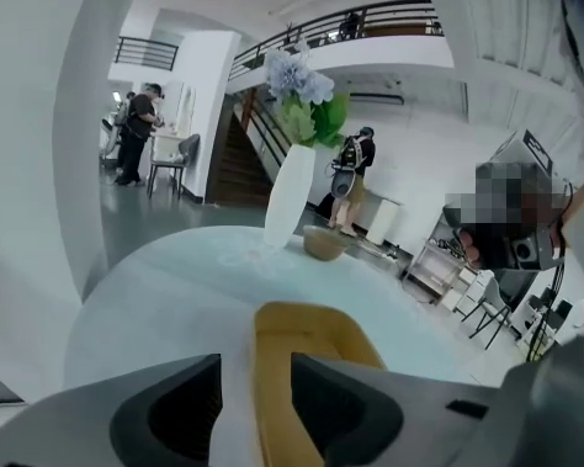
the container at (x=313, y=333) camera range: 16.4 cm
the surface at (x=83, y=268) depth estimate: 14.2 cm
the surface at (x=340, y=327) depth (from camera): 16.3 cm
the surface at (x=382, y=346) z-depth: 22.3 cm
